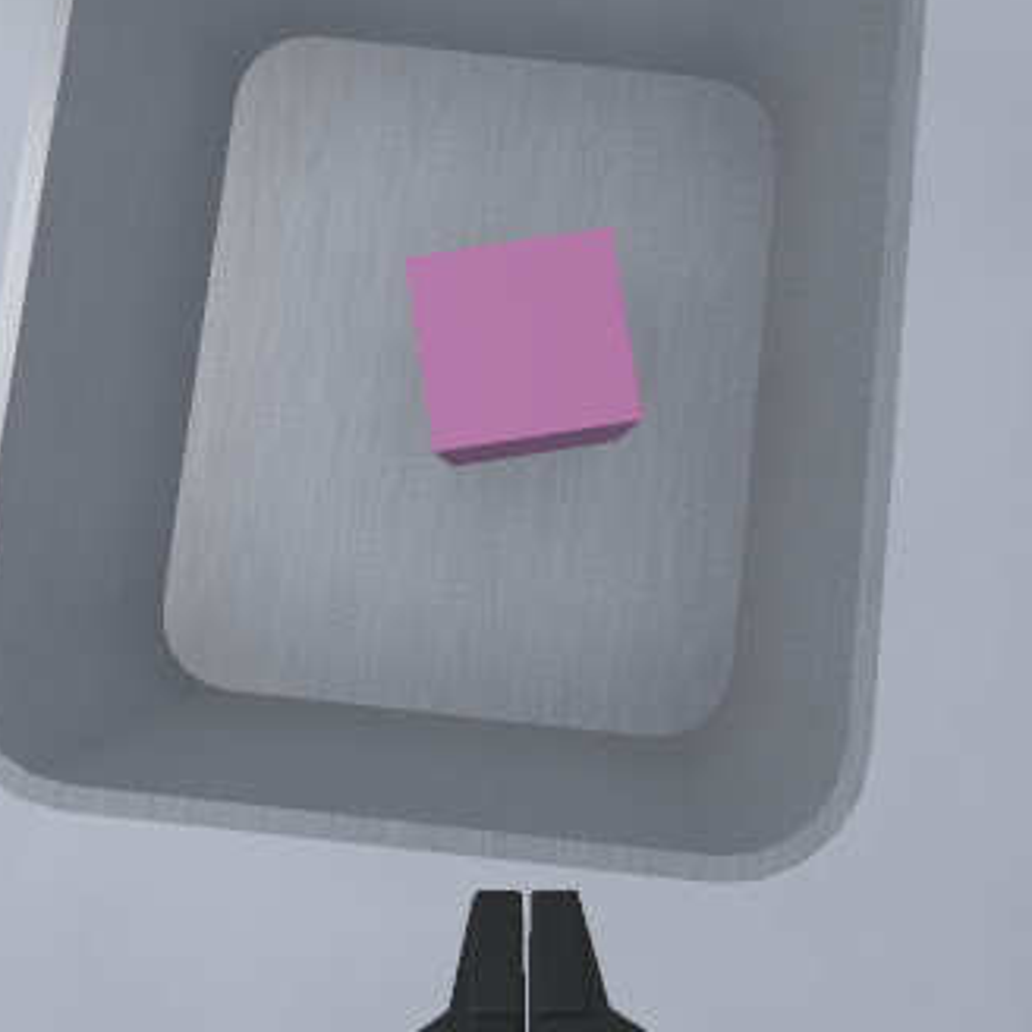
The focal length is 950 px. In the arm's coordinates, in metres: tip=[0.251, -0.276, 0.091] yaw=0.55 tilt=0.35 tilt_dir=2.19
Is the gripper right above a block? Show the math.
Block: pixel (523, 347)
Spot straight below the gripper: (525, 737)
Offset right in the picture ≈ -0.001 m
Offset up in the picture ≈ 0.087 m
Picture right, in the arm's axes = (cos(yaw), sin(yaw)) = (cos(0.55), sin(0.55)) = (0.853, 0.523)
Picture up, in the arm's axes = (-sin(yaw), cos(yaw)) = (-0.523, 0.853)
Move = offset right × picture right + offset up × picture up = -0.001 × (0.853, 0.523) + 0.087 × (-0.523, 0.853) = (-0.046, 0.074) m
New position = tip + move = (0.251, -0.276) + (-0.046, 0.074) = (0.205, -0.202) m
Length of the move = √((-0.046)² + 0.074²) = 0.087 m
Lined up (within 0.02 m)? 0.087 ≥ 0.02, so no
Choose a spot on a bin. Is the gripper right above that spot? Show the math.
Bin: pixel (262, 375)
Spot straight below the gripper: (525, 737)
Offset right in the picture ≈ -0.066 m
Offset up in the picture ≈ 0.089 m
Picture right, in the arm's axes = (cos(yaw), sin(yaw)) = (cos(0.55), sin(0.55)) = (0.853, 0.523)
Picture up, in the arm's axes = (-sin(yaw), cos(yaw)) = (-0.523, 0.853)
Move = offset right × picture right + offset up × picture up = -0.066 × (0.853, 0.523) + 0.089 × (-0.523, 0.853) = (-0.103, 0.041) m
New position = tip + move = (0.251, -0.276) + (-0.103, 0.041) = (0.148, -0.235) m
Length of the move = √((-0.103)² + 0.041²) = 0.111 m
Lined up (within 0.02 m)? 0.111 ≥ 0.02, so no
